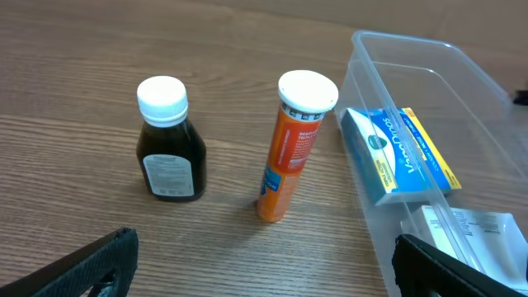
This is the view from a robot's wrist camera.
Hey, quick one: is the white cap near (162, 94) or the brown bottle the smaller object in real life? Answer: white cap
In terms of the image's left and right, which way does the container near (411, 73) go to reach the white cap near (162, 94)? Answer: left
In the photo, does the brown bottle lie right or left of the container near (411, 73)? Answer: left
